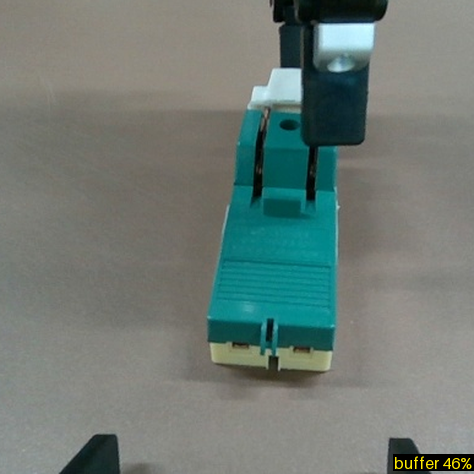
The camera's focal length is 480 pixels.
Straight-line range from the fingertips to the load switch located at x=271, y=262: 2.8 inches.
